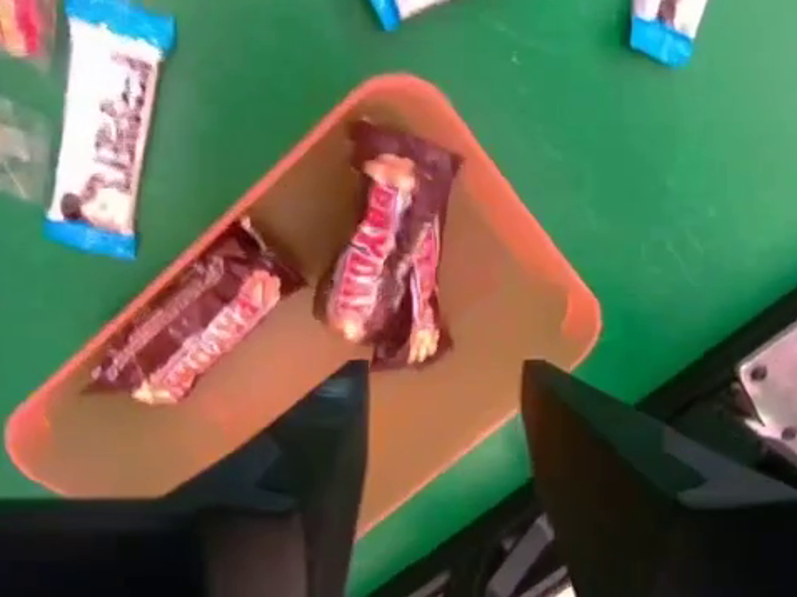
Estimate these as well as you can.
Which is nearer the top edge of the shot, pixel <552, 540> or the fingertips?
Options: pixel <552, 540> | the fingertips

the fingertips

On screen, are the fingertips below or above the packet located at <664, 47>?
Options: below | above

below

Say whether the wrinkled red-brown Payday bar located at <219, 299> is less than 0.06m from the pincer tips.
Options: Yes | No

No

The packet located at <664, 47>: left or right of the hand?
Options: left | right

right

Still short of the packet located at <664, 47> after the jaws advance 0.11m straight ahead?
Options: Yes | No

Yes

